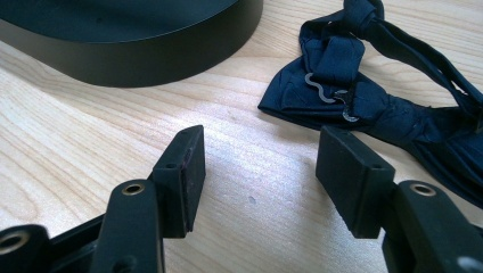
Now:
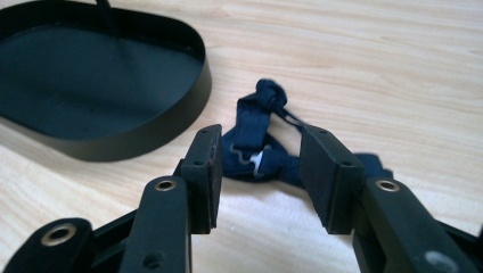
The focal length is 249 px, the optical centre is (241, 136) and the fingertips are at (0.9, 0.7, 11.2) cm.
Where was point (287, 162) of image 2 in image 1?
[392, 105]
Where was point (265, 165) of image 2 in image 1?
[359, 107]
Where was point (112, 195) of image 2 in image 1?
[129, 129]
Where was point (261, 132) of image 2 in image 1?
[354, 61]
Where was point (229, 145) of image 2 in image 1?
[300, 76]
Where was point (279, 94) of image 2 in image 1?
[380, 10]
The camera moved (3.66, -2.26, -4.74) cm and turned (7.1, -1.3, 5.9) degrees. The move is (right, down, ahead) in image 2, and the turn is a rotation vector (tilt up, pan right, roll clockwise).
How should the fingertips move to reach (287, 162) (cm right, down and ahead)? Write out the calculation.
In image 1: (392, 105)
Lens distortion: small
With the camera's turn undone = (392, 105) rotated by (-7.1, 1.3, -5.9) degrees = (396, 120)
Parallax in x = 396 - 287 = 109 px
Pixels from centre = 396 - 241 = 155 px
Depth = (focal length × move right - pixels from centre × move ahead) / parallax = (249 × 3.66 - 155 × (-4.74)) / 109 = (911.34 - (-734.7)) / 109 = 1646.04 / 109 = 15.1 cm
Right of the camera = (x - centre x) × depth / focal length = (287 - 241) × 15.1 / 249 = 2.8 cm
Down from the camera = (y - centre y) × depth / focal length = (162 - 136) × 15.1 / 249 = 1.6 cm
From the fingertips = (right, down, depth) - fingertips = (2.8, 1.6, 15.1) - (0.9, 0.7, 11.2) = (1.9, 0.9, 3.9) cm
Between the fingers? no
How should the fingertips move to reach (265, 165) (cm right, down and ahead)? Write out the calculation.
In image 1: (359, 107)
Lens distortion: small
With the camera's turn undone = (359, 107) rotated by (-7.1, 1.3, -5.9) degrees = (363, 126)
Parallax in x = 363 - 265 = 98 px
Pixels from centre = 363 - 241 = 122 px
Depth = (focal length × move right - pixels from centre × move ahead) / parallax = (249 × 3.66 - 122 × (-4.74)) / 98 = (911.34 - (-578.28)) / 98 = 1489.62 / 98 = 15.2 cm
Right of the camera = (x - centre x) × depth / focal length = (265 - 241) × 15.2 / 249 = 1.5 cm
Down from the camera = (y - centre y) × depth / focal length = (165 - 136) × 15.2 / 249 = 1.8 cm
From the fingertips = (right, down, depth) - fingertips = (1.5, 1.8, 15.2) - (0.9, 0.7, 11.2) = (0.6, 1.1, 4.0) cm
Between the fingers? no
